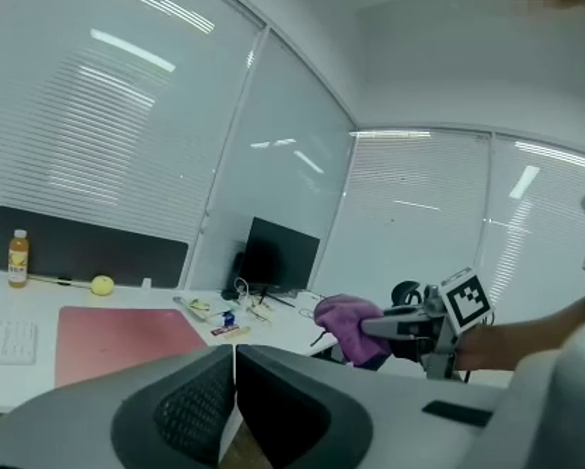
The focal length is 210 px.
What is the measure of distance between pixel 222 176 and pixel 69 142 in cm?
68.5

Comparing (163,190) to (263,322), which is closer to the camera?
(163,190)

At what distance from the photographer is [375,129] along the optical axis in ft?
6.27

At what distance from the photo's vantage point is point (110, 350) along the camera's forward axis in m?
0.36

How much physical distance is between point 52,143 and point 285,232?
1158mm

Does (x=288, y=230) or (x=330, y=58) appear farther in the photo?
(x=330, y=58)

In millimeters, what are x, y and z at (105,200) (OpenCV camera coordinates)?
(-695, -144, 601)

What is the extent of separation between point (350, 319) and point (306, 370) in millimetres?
292

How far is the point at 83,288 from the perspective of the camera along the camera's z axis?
527 mm

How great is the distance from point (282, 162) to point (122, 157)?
919mm

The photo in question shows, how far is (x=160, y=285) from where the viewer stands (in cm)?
81.8

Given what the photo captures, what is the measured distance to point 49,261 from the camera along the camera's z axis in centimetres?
43.7

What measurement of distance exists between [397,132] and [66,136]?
2.25 meters

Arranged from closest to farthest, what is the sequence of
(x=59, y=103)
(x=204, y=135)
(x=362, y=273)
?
(x=59, y=103) < (x=204, y=135) < (x=362, y=273)

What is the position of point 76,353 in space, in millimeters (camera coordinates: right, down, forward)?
(-482, 284, 284)

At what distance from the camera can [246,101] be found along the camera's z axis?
1013 mm

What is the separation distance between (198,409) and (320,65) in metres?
1.95

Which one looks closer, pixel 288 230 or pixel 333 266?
pixel 288 230

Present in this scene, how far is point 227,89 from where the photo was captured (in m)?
0.92

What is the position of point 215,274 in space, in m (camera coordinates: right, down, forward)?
(-0.412, 0.220, 1.083)

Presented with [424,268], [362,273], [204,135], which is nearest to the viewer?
[204,135]

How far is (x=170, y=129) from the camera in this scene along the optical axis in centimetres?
74.9

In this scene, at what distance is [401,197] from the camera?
1711 millimetres
